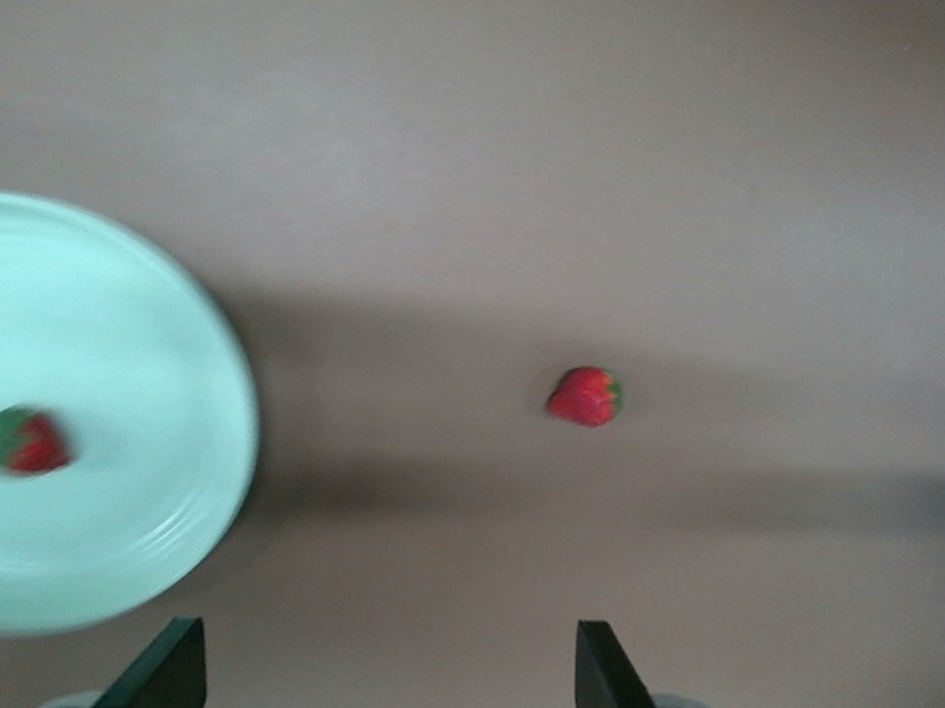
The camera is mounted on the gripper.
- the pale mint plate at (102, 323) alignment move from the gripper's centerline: left 13.9 cm and up 8.4 cm
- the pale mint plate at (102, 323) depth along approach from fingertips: 12.7 cm
